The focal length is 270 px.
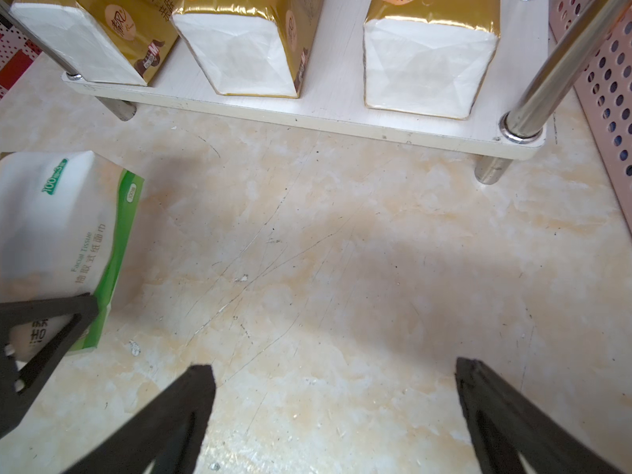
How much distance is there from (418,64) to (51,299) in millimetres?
286

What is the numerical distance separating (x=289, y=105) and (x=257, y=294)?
171mm

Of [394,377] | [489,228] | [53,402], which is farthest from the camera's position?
[53,402]

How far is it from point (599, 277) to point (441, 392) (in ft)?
0.544

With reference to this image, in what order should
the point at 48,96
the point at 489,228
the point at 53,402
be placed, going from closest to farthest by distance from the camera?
the point at 489,228, the point at 53,402, the point at 48,96

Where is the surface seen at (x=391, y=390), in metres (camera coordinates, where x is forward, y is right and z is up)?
(0.216, 0.063, -0.118)

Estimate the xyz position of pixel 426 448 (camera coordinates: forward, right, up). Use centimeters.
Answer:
(19.9, 8.5, -15.0)

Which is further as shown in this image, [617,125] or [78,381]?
[78,381]

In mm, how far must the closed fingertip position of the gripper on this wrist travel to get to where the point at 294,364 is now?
153

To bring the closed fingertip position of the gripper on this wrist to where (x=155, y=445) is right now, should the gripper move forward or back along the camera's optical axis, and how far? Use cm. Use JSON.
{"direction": "back", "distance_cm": 2.2}

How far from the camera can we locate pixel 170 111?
1.219ft

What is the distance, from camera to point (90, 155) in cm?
20.9

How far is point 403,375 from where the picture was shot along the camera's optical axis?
0.714 feet

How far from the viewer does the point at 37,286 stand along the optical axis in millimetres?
185

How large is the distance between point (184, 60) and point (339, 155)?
19.4 cm

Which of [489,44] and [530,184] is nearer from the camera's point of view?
[489,44]

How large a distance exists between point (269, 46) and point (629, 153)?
0.319m

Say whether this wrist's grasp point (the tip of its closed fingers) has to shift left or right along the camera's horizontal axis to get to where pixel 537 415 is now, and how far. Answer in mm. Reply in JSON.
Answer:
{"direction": "right", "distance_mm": 50}

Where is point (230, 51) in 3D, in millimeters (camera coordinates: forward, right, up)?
(218, -69, 141)

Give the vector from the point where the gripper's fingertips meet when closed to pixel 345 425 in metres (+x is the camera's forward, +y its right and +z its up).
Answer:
(0.118, 0.018, -0.092)

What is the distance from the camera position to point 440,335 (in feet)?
0.729

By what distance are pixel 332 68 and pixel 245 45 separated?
8.6cm

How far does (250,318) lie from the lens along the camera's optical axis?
0.844ft

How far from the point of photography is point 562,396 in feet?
0.632

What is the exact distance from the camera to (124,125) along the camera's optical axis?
14.87 inches

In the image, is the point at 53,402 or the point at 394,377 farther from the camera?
the point at 53,402

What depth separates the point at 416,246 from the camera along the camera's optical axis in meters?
0.251
